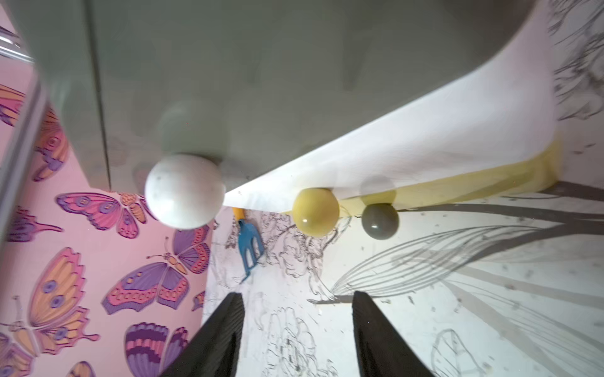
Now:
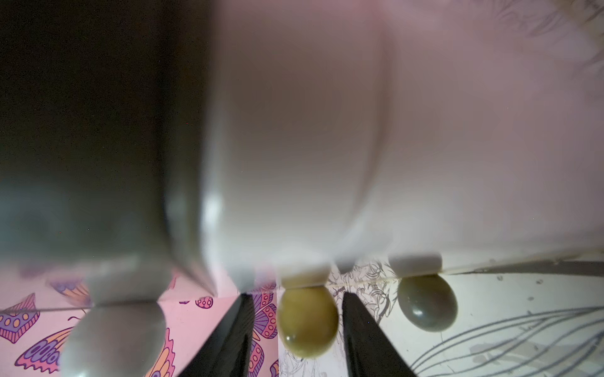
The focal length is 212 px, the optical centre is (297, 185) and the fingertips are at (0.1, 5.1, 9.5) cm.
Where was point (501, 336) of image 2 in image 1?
[413, 248]
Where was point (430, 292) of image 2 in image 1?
[386, 213]
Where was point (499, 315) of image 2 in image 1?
[415, 236]
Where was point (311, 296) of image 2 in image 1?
[324, 193]
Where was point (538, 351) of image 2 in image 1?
[432, 254]
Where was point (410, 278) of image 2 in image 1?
[373, 204]
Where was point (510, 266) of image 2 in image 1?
[431, 207]
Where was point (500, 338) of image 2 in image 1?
[412, 249]
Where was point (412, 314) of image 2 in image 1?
[370, 228]
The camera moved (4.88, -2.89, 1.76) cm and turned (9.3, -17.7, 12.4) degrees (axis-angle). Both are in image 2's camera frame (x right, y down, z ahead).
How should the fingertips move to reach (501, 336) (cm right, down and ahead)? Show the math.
In image 1: (413, 248)
Lens distortion: small
Corrected for the turn = (413, 248) rotated by (-9.3, 17.7, -12.4) degrees = (554, 267)
Disparity in y = 267 - 336 = -69 px
Pixels from centre = 267 - 185 = 82 px
Depth = (focal length * move down - pixels from centre * move ahead) / disparity = (212 * (-2.89) - 82 * 1.76) / (-69) = (-612.68 - 144.32) / (-69) = -757 / (-69) = 11.0 cm
Right of the camera ≈ 10.6 cm
Down from the camera ≈ 7.3 cm
Offset = (right, down, depth) - fingertips = (10.6, 7.3, 11.0) - (0.1, 5.1, 9.5) = (10.5, 2.2, 1.5) cm
Between the fingers? no
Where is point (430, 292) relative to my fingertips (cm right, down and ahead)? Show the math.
In image 1: (386, 213)
Lens distortion: small
Corrected for the turn = (386, 213) rotated by (-9.3, 17.7, -12.4) degrees = (492, 226)
Disparity in y = 226 - 292 = -66 px
Pixels from centre = 226 - 185 = 41 px
Depth = (focal length * move down - pixels from centre * move ahead) / disparity = (212 * (-2.89) - 41 * 1.76) / (-66) = (-612.68 - 72.16) / (-66) = -684.84 / (-66) = 10.4 cm
Right of the camera ≈ 6.6 cm
Down from the camera ≈ 4.9 cm
Offset = (right, down, depth) - fingertips = (6.6, 4.9, 10.4) - (0.1, 5.1, 9.5) = (6.5, -0.2, 0.9) cm
Between the fingers? no
